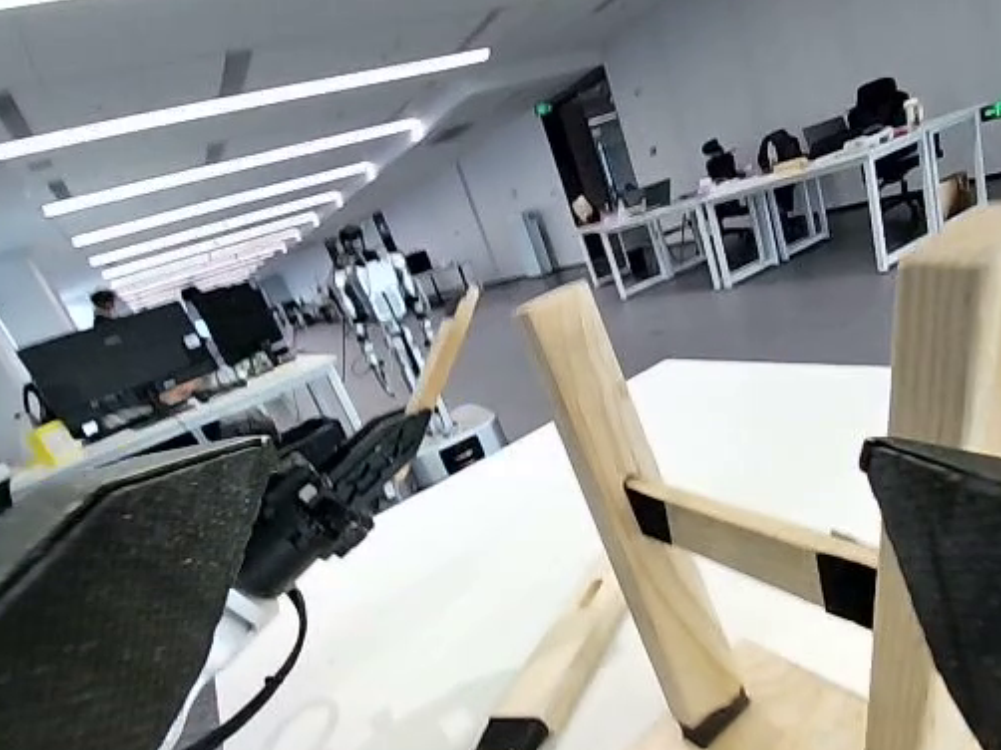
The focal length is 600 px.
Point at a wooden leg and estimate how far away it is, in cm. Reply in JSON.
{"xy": [595, 415], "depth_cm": 26.1}
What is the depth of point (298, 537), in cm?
34.4
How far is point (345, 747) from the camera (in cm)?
39.7
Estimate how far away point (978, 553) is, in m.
0.071
